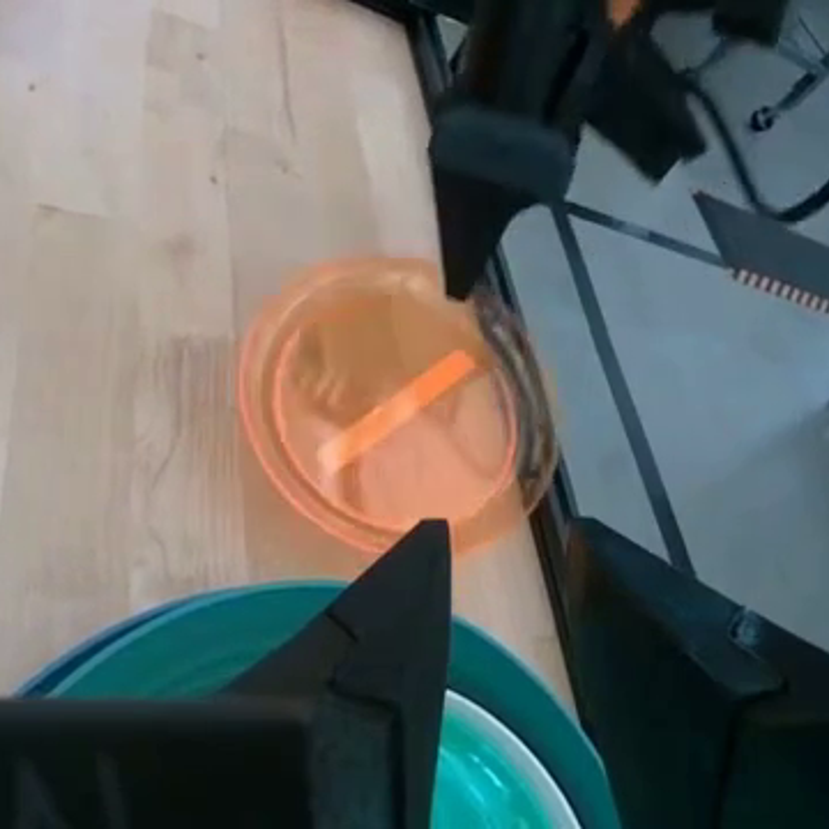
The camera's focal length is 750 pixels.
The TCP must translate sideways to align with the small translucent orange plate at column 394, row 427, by thirty millimetres to the left.
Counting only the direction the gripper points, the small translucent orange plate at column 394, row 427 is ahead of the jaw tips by two hundred seventy-two millimetres.
